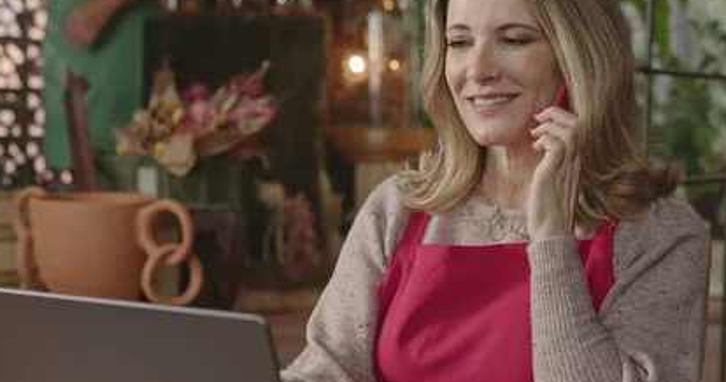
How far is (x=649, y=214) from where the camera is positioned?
1.54 meters

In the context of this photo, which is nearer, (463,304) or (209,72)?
(463,304)

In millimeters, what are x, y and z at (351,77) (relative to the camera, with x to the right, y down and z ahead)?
(-38, -381, 4814)

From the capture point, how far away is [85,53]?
3.59 meters

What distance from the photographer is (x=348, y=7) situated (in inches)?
191

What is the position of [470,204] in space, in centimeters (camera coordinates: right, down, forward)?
(12, 2, 165)

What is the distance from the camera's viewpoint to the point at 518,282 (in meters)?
1.53

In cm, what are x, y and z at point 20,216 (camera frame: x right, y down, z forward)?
(-71, 5, 293)

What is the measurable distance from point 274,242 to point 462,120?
235 centimetres

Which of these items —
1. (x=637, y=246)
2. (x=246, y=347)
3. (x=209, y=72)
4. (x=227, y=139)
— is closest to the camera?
(x=246, y=347)

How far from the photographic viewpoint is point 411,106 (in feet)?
16.3

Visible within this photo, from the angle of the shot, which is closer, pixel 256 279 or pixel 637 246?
pixel 637 246

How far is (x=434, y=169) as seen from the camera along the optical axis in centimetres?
170

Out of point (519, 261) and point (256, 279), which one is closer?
point (519, 261)

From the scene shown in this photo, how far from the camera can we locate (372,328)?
1613 mm

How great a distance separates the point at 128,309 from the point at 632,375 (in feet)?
1.87

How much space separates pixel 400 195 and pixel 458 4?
0.82 ft

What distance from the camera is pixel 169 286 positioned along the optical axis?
3.24 m

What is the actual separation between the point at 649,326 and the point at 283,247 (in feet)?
8.23

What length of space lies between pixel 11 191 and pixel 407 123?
1975 mm

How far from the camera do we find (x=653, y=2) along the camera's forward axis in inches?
114

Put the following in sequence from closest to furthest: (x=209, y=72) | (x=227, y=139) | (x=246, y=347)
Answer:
(x=246, y=347) < (x=227, y=139) < (x=209, y=72)

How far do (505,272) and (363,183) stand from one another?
3.09m
